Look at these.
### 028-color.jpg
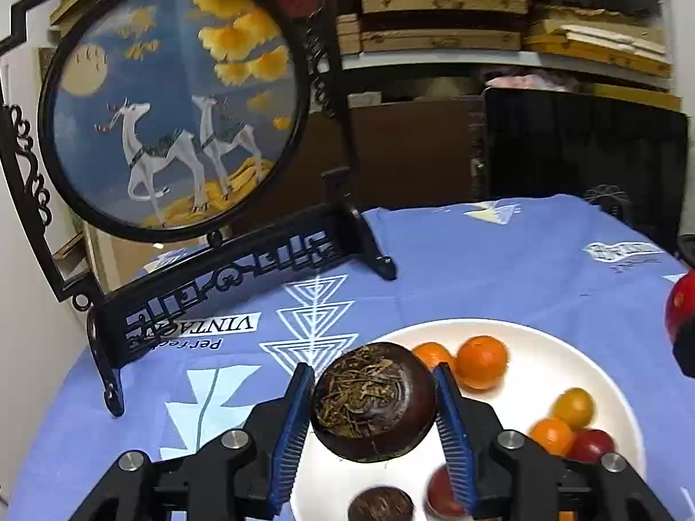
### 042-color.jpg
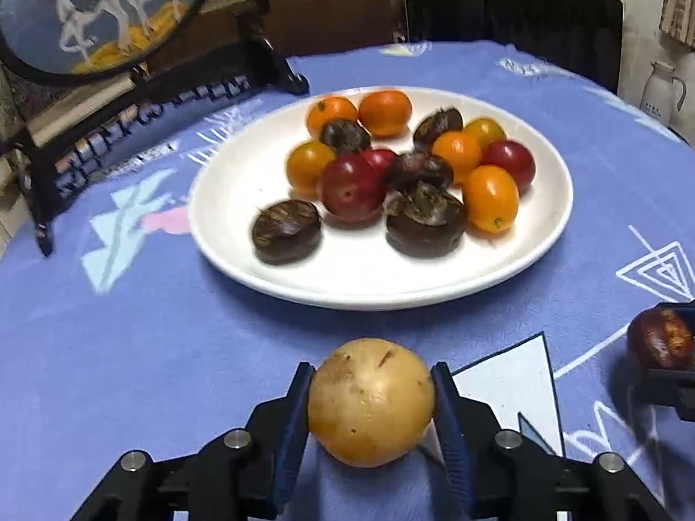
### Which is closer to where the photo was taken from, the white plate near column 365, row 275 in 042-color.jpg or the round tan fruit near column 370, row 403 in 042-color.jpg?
round tan fruit

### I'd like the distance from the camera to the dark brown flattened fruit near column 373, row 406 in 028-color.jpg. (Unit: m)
0.098

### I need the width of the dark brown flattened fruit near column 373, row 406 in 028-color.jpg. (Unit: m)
0.039

